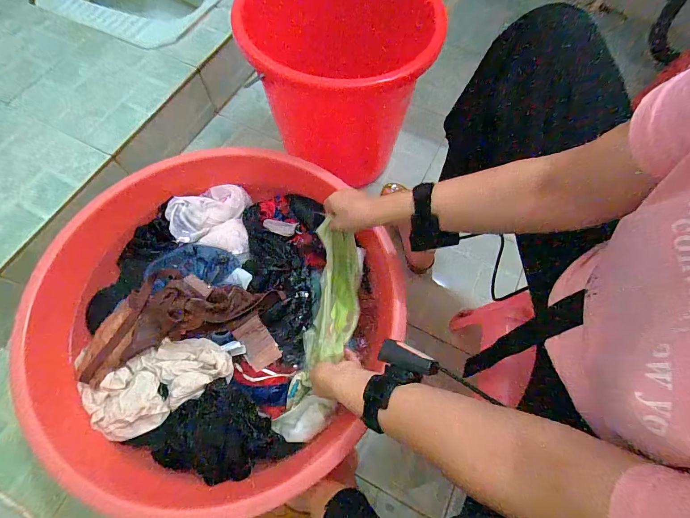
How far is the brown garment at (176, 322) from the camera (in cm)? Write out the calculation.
Opposite edges: (76, 368), (276, 344)
True size ≈ 32.6 cm
Size in pixels = sqrt((276 - 76)^2 + (368 - 344)^2) = 201 px
Focal length ≈ 340 px
Distance from the camera = focal length * true size / size in pixels = 340 * 32.6 / 201 = 55.1 cm
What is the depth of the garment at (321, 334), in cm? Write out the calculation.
Opposite edges: (346, 233), (298, 442)
True size ≈ 35.0 cm
Size in pixels = sqrt((346 - 298)^2 + (442 - 233)^2) = 214 px
Distance from the camera = focal length * true size / size in pixels = 340 * 35.0 / 214 = 55.6 cm
